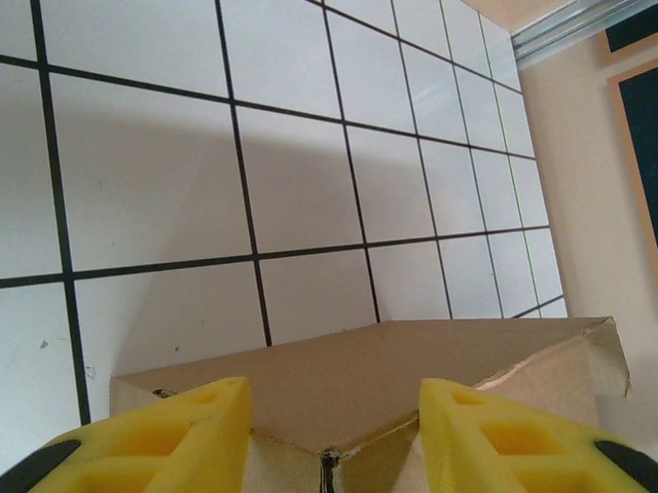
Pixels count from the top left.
the raised cardboard panel at (360, 375) z distance from camera (mm)	145
range delta point (548, 84) minus point (45, 300) (mm)	429
Euclidean distance point (577, 305) to the raised cardboard panel at (360, 375) (mm)	571
distance from camera to point (521, 199) (mm)	532
camera depth of point (490, 114) (mm)	512
depth at point (577, 305) (mm)	591
farther target (point (487, 395), point (179, 47))	point (179, 47)
3D distance between point (490, 114) and point (487, 395) (mm)	508
